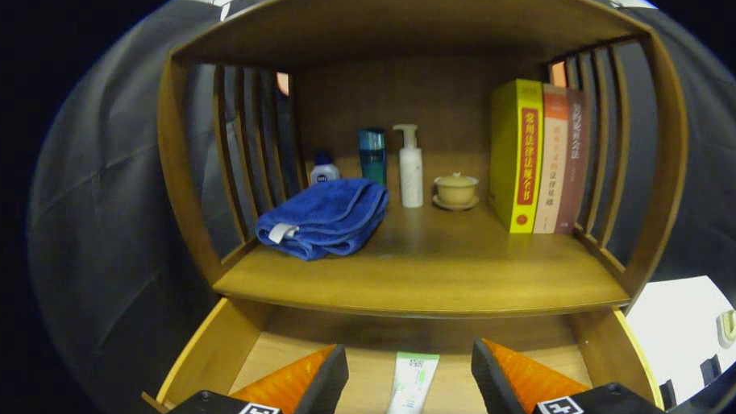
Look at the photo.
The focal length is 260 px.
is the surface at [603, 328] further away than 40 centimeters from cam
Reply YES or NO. NO
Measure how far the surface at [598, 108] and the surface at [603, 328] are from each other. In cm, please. 35.2 centimeters
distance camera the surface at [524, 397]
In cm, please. 6.0 centimeters
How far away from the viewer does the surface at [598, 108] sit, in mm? 245 millimeters
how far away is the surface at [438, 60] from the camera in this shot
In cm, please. 48.2 centimeters
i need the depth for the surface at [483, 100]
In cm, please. 48.3 centimeters
